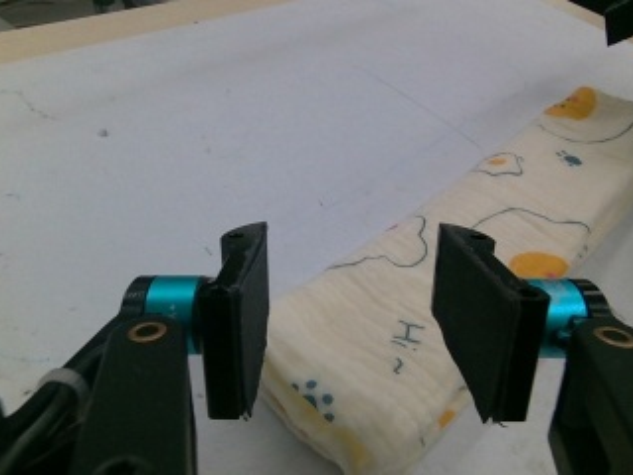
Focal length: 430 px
Prompt: Give me the depth of the folded cloth at column 378, row 315.
Response: Roughly 160 millimeters from the viewpoint.

Prompt: Give me the depth of point column 6, row 18.
Response: Roughly 1408 millimeters from the viewpoint.

Prompt: Give me the depth of point column 550, row 394.
Response: Roughly 179 millimeters from the viewpoint.

Prompt: Give me the depth of point column 455, row 337.
Response: Roughly 90 millimeters from the viewpoint.

